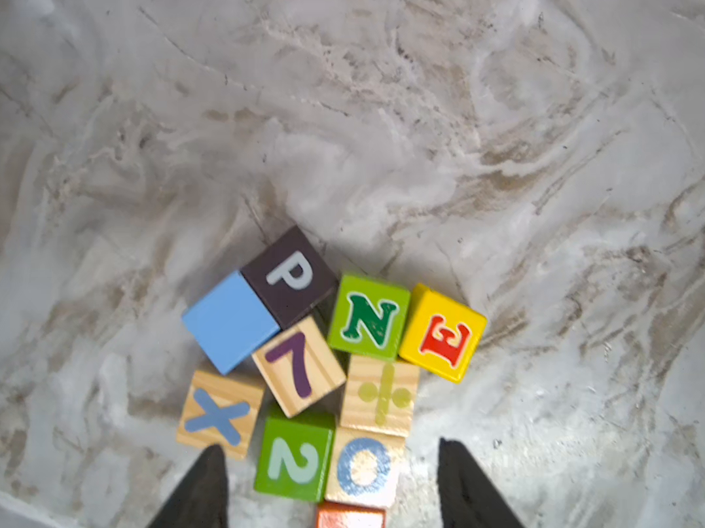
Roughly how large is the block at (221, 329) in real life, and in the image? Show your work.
Physical span: about 3.0 cm
Edges: (201, 346), (260, 299)
Apparent span = sqrt((260 - 201)^2 + (346 - 299)^2) = 75 px
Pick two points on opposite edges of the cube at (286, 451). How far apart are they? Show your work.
Physical span: about 2.8 cm
Edges: (262, 447), (329, 459)
Apparent span = sqrt((329 - 262)^2 + (459 - 447)^2) = 68 px
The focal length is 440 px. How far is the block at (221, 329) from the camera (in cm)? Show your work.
Distance from the camera = focal length * physical span / apparent span = 440 * 3.0 / 75 = 17.6 cm
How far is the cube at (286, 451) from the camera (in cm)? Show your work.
Distance from the camera = focal length * physical span / apparent span = 440 * 2.8 / 68 = 18.1 cm
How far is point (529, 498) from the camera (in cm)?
20.4
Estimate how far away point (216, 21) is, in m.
0.19
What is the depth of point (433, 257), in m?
0.20
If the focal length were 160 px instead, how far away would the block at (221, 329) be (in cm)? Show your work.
Distance from the camera = focal length * physical span / apparent span = 160 * 3.0 / 75 = 6.4 cm
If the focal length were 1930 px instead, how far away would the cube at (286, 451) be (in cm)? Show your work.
Distance from the camera = focal length * physical span / apparent span = 1930 * 2.8 / 68 = 79.5 cm
